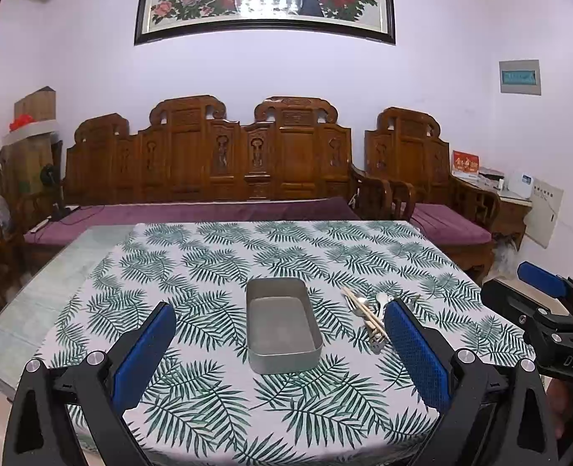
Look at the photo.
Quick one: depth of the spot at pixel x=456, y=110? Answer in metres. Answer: 1.51 metres
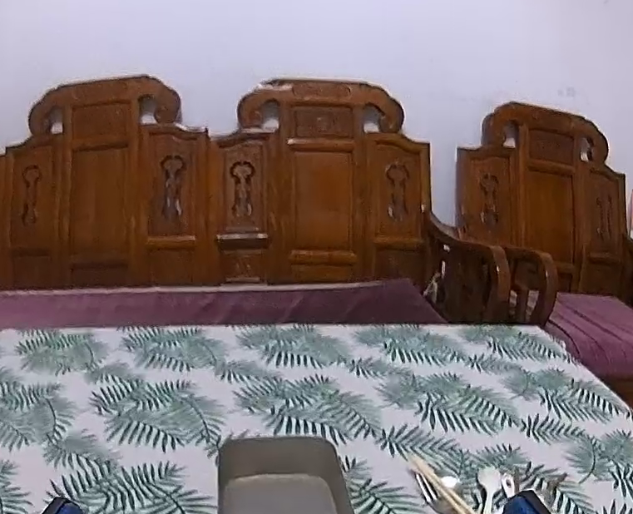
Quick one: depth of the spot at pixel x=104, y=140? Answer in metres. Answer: 1.54 metres
